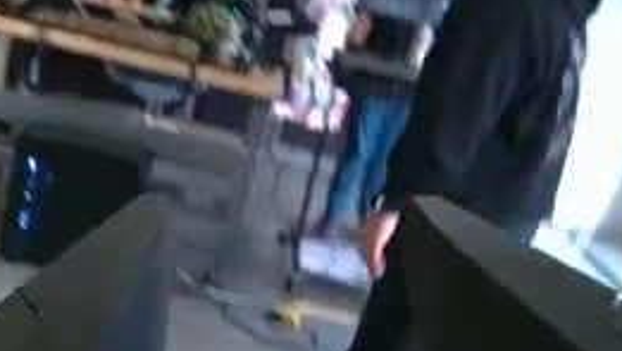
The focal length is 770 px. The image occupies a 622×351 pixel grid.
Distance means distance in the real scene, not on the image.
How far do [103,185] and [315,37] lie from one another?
1343mm

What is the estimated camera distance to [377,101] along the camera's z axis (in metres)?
3.46

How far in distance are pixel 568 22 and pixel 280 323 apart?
1.75 metres

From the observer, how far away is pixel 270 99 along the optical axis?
3114 millimetres

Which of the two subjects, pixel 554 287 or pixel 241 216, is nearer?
pixel 554 287

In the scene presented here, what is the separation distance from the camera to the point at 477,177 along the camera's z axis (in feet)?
6.02

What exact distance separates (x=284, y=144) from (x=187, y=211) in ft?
2.24

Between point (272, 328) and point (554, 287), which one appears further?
point (272, 328)

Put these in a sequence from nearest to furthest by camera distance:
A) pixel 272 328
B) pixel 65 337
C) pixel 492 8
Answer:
pixel 65 337 → pixel 492 8 → pixel 272 328

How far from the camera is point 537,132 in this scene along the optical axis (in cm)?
179.0

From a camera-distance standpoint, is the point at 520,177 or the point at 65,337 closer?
the point at 65,337

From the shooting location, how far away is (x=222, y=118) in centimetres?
336.6

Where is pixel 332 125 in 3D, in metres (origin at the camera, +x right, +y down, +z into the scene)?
(0.093, -0.252, 3.833)

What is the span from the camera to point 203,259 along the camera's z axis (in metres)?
3.37

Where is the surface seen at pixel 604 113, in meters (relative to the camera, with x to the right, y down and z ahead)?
(1.762, -0.391, 4.928)

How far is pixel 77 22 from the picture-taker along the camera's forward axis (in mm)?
3177

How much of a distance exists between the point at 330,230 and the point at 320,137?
0.46 m

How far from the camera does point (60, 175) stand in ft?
9.43

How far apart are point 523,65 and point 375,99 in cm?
172.7

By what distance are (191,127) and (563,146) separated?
72.56 inches

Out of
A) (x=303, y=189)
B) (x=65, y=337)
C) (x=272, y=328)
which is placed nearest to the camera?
(x=65, y=337)

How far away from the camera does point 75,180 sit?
287.9 centimetres

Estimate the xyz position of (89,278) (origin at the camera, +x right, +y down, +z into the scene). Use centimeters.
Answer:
(-2.2, 1.0, 7.6)
